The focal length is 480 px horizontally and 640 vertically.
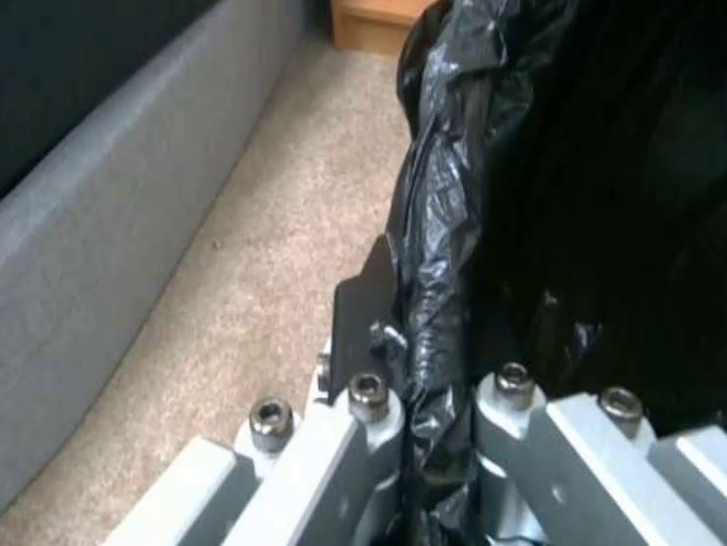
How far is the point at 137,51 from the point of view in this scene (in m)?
0.490

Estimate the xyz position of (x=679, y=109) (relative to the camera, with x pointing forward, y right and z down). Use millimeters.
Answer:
(181, 117, -45)

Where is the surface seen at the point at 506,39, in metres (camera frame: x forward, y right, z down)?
(0.123, 0.036, -0.045)

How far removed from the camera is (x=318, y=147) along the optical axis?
0.727 m

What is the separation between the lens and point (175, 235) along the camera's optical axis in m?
0.580

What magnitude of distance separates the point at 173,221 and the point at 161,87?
12.3 centimetres

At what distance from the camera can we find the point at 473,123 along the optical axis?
116 mm

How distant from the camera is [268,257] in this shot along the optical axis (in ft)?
1.971

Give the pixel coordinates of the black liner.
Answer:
(440, 245)

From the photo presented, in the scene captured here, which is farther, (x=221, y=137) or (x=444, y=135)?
(x=221, y=137)

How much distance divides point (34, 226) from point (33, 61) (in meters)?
0.105

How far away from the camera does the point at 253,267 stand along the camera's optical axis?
59.4 centimetres

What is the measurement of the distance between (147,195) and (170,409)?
0.175m

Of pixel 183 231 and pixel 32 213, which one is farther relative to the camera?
pixel 183 231

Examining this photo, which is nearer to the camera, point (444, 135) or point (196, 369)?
point (444, 135)

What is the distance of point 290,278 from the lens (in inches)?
22.73

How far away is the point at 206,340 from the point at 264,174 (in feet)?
0.785

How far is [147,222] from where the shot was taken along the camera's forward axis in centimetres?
52.1
